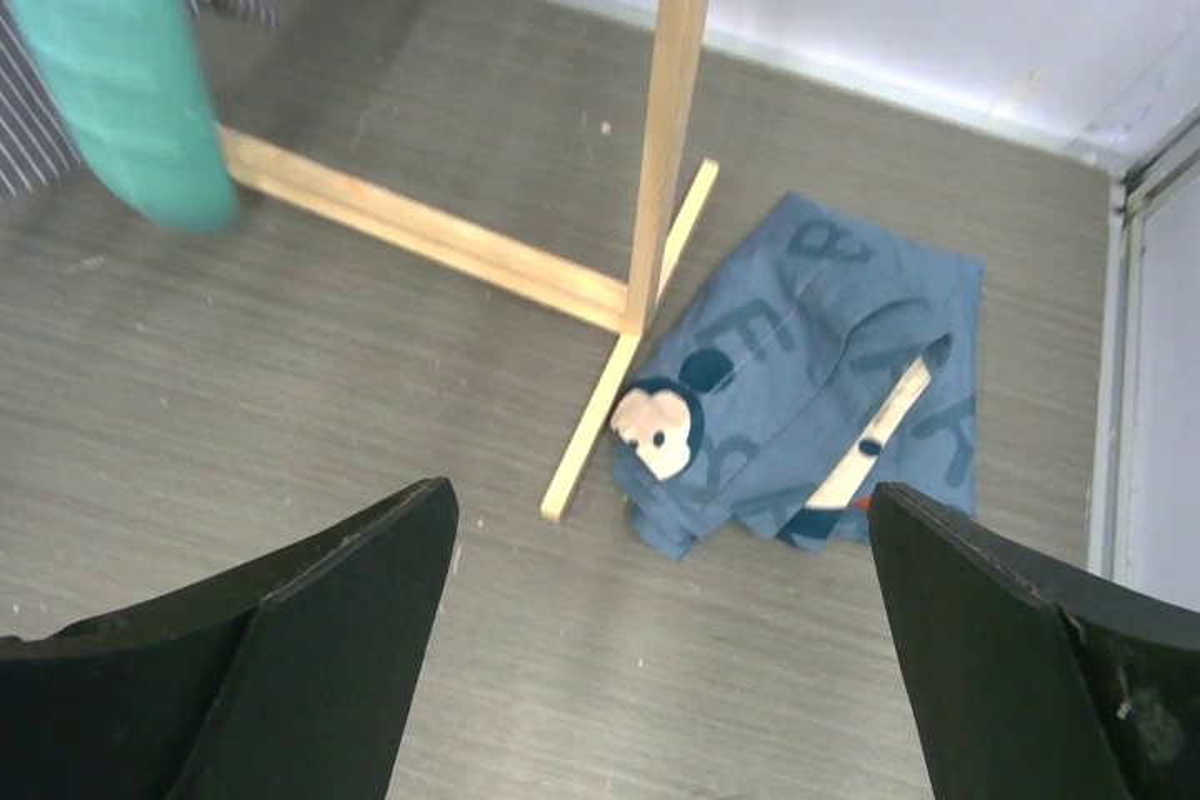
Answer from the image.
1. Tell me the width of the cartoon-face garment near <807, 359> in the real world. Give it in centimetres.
21.8 cm
